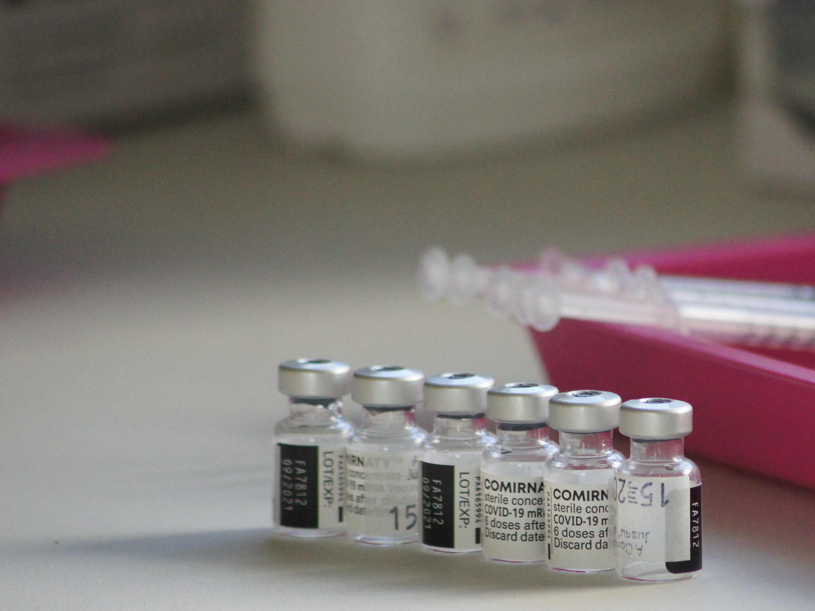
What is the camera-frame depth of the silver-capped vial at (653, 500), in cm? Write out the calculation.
Opposite edges: (659, 397), (658, 580)
Physical size across the view ≈ 3.5 cm
Size in the image = √((659 − 658)² + (580 − 397)²) = 183 px
Focal length ≈ 10590 px
Depth = focal length × physical size / size in the image = 10590 × 3.5 / 183 = 202.5 cm
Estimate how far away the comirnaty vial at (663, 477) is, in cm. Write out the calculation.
Opposite edges: (658, 397), (658, 580)
Physical size across the view ≈ 3.5 cm
Size in the image = 580 − 397 = 183 px
Depth = focal length × physical size / size in the image = 10590 × 3.5 / 183 = 202.5 cm
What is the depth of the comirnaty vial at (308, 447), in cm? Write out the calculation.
Opposite edges: (313, 357), (310, 537)
Physical size across the view ≈ 3.5 cm
Size in the image = √((313 − 310)² + (537 − 357)²) = 180 px
Depth = focal length × physical size / size in the image = 10590 × 3.5 / 180 = 205.9 cm
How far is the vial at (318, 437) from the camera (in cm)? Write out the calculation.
Opposite edges: (314, 358), (312, 537)
Physical size across the view ≈ 3.5 cm
Size in the image = √((314 − 312)² + (537 − 358)²) = 179 px
Depth = focal length × physical size / size in the image = 10590 × 3.5 / 179 = 207.1 cm
